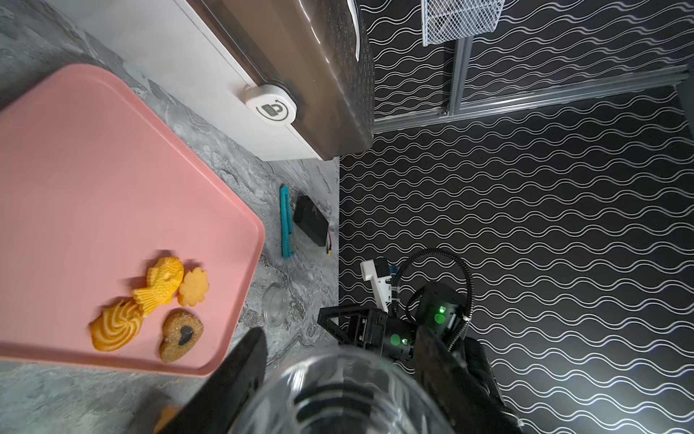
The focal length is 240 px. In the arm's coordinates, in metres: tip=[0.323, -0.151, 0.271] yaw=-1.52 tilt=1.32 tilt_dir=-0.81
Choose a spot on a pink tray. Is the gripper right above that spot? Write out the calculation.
Pink tray: at (109, 195)
Going straight down, the gripper lands at: (6, 306)
Offset right in the picture ≈ 0.046 m
Offset up in the picture ≈ 0.088 m
Picture right, in the arm's axes = (cos(yaw), sin(yaw)) = (cos(-1.52), sin(-1.52)) = (0.051, -0.999)
Picture up, in the arm's axes = (-sin(yaw), cos(yaw)) = (0.999, 0.051)
Move = offset right × picture right + offset up × picture up = 0.046 × (0.051, -0.999) + 0.088 × (0.999, 0.051) = (0.090, -0.041) m
Goal = tip + move = (0.323, -0.151) + (0.090, -0.041) = (0.413, -0.192) m
Distance to move = √(0.090² + (-0.041)²) = 0.099 m
Lined up (within 0.02 m)? 0.099 ≥ 0.02, so no
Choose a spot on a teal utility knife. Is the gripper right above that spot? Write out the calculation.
Teal utility knife: at (285, 208)
Going straight down, the gripper lands at: (6, 306)
Offset right in the picture ≈ 0.339 m
Offset up in the picture ≈ 0.131 m
Picture right, in the arm's axes = (cos(yaw), sin(yaw)) = (cos(-1.52), sin(-1.52)) = (0.051, -0.999)
Picture up, in the arm's axes = (-sin(yaw), cos(yaw)) = (0.999, 0.051)
Move = offset right × picture right + offset up × picture up = 0.339 × (0.051, -0.999) + 0.131 × (0.999, 0.051) = (0.148, -0.332) m
Goal = tip + move = (0.323, -0.151) + (0.148, -0.332) = (0.471, -0.483) m
Distance to move = √(0.148² + (-0.332)²) = 0.363 m
Lined up (within 0.02 m)? 0.363 ≥ 0.02, so no
